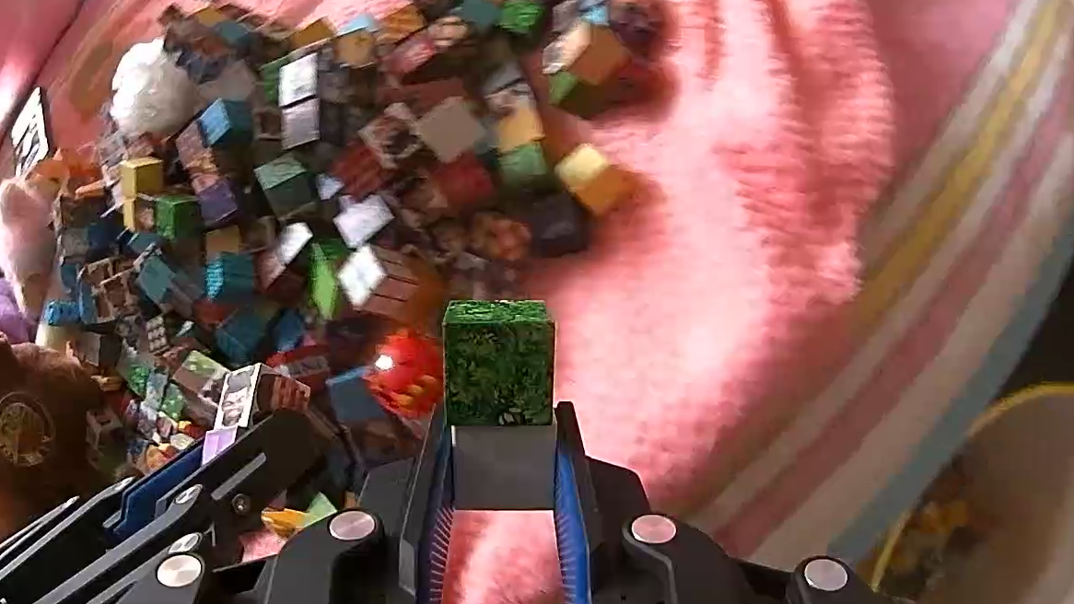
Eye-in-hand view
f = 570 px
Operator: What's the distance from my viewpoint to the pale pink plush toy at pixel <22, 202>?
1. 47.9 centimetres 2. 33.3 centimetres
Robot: 2
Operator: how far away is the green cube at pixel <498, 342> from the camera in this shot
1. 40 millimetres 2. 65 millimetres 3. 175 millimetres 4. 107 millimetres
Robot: 4
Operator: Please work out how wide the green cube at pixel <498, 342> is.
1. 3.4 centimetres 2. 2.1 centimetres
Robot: 2
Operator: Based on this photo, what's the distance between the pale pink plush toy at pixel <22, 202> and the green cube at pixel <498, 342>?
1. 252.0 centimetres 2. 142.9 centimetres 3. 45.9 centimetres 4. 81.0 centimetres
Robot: 3
